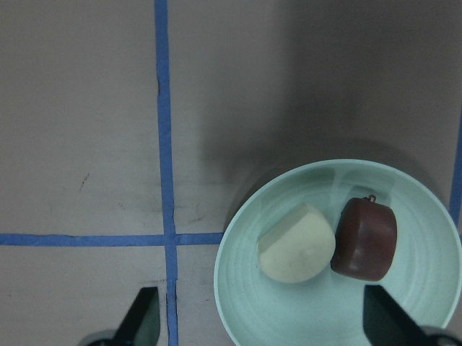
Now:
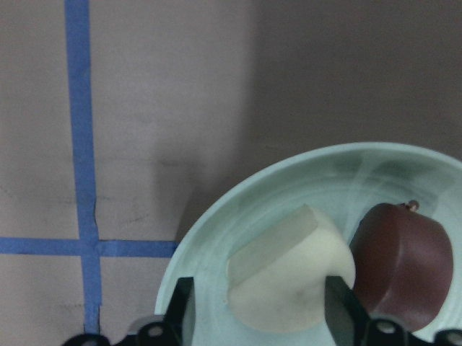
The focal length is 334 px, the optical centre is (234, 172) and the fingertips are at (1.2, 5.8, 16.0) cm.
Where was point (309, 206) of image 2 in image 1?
[305, 202]
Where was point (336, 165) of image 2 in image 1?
[319, 175]
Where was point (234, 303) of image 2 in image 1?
[263, 263]
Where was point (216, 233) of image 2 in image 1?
[248, 224]
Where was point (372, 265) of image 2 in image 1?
[347, 236]
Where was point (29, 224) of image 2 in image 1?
[134, 226]
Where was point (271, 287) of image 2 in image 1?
[284, 251]
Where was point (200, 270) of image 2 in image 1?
[240, 250]
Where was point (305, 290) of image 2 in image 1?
[305, 251]
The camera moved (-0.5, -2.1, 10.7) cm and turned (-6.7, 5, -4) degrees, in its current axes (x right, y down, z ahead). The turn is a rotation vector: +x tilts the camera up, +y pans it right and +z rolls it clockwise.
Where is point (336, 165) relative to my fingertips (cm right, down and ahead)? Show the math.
Match in image 1: (319, 175)
Lens distortion: small
Without the rotation = (319, 175) rotated by (6.7, -5, 4) degrees = (290, 141)
Disparity in x = 290 - 336 = -46 px
Pixels from centre = 290 - 234 = 56 px
Depth = (focal length * move right - pixels from centre * move ahead) / disparity = (334 * (-0.5) - 56 * 10.7) / (-46) = (-167 - 599.2) / (-46) = -766.2 / (-46) = 16.7 cm
Right of the camera = (x - centre x) * depth / focal length = (336 - 234) * 16.7 / 334 = 5.1 cm
Down from the camera = (y - centre y) * depth / focal length = (165 - 172) * 16.7 / 334 = -0.3 cm
Offset = (right, down, depth) - fingertips = (5.1, -0.3, 16.7) - (1.2, 5.8, 16.0) = (3.9, -6.1, 0.7) cm
If I closed now, would that point be between the fingertips? no
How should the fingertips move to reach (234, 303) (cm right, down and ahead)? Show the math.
Match in image 1: (263, 263)
Lens distortion: small
Without the rotation = (263, 263) rotated by (6.7, -5, 4) degrees = (229, 223)
Disparity in y = 223 - 303 = -80 px
Pixels from centre = 223 - 172 = 51 px
Depth = (focal length * move down - pixels from centre * move ahead) / disparity = (334 * (-2.1) - 51 * 10.7) / (-80) = (-701.4 - 545.7) / (-80) = -1247.1 / (-80) = 15.6 cm
Right of the camera = (x - centre x) * depth / focal length = (234 - 234) * 15.6 / 334 = 0.0 cm
Down from the camera = (y - centre y) * depth / focal length = (303 - 172) * 15.6 / 334 = 6.1 cm
Offset = (right, down, depth) - fingertips = (0.0, 6.1, 15.6) - (1.2, 5.8, 16.0) = (-1.2, 0.3, -0.4) cm
If I closed now, would that point be between the fingertips? yes
